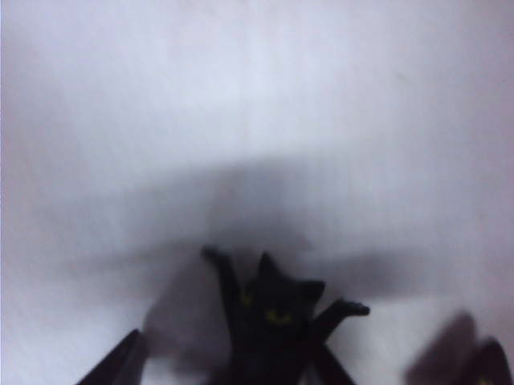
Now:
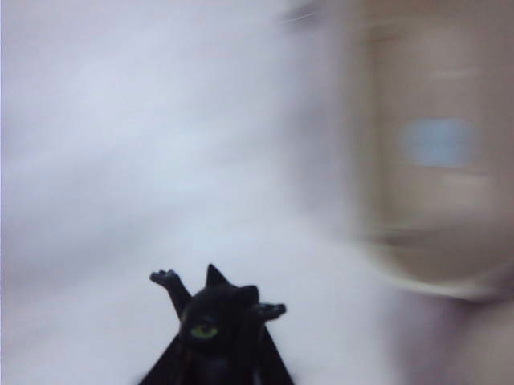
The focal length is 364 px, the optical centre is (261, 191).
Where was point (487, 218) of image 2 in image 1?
out of view
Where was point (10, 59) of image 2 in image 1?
out of view
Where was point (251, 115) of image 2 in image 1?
out of view
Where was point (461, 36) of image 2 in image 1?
out of view
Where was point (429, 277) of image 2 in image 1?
out of view
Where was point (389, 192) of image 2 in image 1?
out of view
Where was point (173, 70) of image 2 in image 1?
out of view
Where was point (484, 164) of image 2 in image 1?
out of view
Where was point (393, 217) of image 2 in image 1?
out of view
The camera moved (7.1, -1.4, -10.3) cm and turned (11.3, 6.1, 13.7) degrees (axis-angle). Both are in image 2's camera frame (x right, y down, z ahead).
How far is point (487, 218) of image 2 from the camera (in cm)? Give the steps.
Match in image 1: out of view, so can't triangulate
Estimated depth ≈ 21.4 cm
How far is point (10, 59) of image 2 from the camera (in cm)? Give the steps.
Match in image 1: out of view, so can't triangulate
Estimated depth ≈ 20.6 cm
